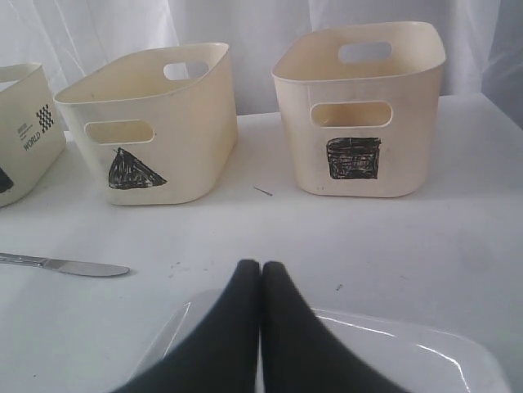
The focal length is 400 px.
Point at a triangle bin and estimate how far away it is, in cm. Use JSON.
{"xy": [189, 164], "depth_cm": 51.9}
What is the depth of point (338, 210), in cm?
49.2
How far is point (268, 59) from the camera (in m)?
0.769
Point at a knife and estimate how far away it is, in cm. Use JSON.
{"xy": [69, 265], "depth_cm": 48.6}
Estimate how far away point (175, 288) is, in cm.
42.3
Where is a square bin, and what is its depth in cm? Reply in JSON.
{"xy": [409, 156], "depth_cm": 45.2}
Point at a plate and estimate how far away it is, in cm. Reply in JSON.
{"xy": [425, 353], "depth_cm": 31.5}
